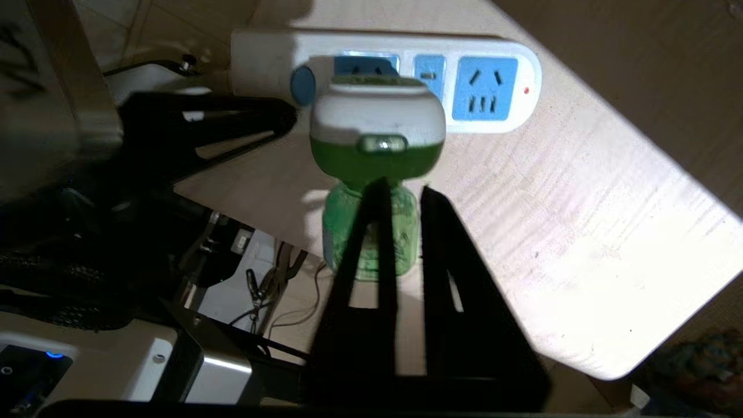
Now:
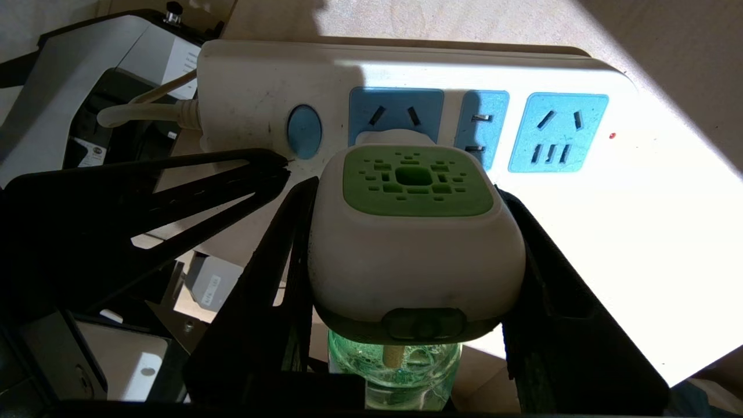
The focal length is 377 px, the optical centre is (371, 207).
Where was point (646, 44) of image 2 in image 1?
[549, 33]
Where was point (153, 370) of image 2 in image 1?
[163, 358]
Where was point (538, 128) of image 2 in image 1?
[470, 83]
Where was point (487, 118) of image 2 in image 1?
[432, 76]
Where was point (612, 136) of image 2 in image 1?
[526, 90]
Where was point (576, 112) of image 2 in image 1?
[495, 71]
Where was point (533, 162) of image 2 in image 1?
[470, 111]
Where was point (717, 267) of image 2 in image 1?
[651, 226]
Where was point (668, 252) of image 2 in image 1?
[605, 210]
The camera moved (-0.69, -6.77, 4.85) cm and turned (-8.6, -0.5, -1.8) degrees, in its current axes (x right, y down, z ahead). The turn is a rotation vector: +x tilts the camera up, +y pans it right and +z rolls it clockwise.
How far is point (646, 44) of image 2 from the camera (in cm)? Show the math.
Match in image 1: (549, 33)
Lens distortion: small
Without the rotation = (549, 33) rotated by (8.6, 0.5, 1.8) degrees = (575, -36)
Shift in y = -36 - 44 = -80 px
Pixels from centre = -36 - 207 = -243 px
Depth = (focal length * move down - pixels from centre * move ahead) / shift = (377 * (-6.77) - (-243) * 4.85) / (-80) = (-2552.29 - (-1178.55)) / (-80) = -1373.74 / (-80) = 17.2 cm
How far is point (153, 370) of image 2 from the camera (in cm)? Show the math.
Match in image 1: (163, 358)
Lens distortion: small
Without the rotation = (163, 358) rotated by (8.6, 0.5, 1.8) degrees = (173, 289)
Shift in y = 289 - 370 = -81 px
Pixels from centre = 289 - 207 = 82 px
Depth = (focal length * move down - pixels from centre * move ahead) / shift = (377 * (-6.77) - 82 * 4.85) / (-81) = (-2552.29 - 397.7) / (-81) = -2949.99 / (-81) = 36.4 cm
